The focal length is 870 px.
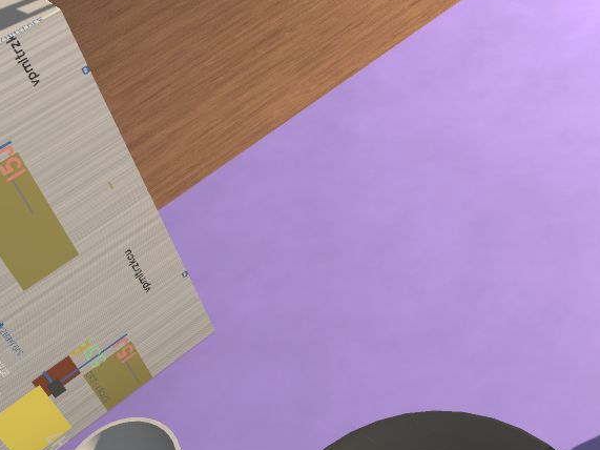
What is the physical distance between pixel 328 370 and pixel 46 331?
0.211 m

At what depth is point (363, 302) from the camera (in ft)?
2.346

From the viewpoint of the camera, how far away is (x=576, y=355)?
632 millimetres

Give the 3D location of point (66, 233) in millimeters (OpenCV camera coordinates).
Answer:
(-157, 6, 593)

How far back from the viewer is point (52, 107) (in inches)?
21.34

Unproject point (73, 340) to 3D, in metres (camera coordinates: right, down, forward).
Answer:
(-0.165, 0.084, 0.640)

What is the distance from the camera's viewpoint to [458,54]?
92.6 cm

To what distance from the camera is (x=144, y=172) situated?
6.520 ft

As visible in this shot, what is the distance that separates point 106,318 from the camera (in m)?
0.650

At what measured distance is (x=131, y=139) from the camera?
2.090 meters

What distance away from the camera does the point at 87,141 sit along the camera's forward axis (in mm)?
569

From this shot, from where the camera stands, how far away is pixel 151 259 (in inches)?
25.57

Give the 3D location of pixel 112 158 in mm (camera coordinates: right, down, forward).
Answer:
(-125, -45, 587)
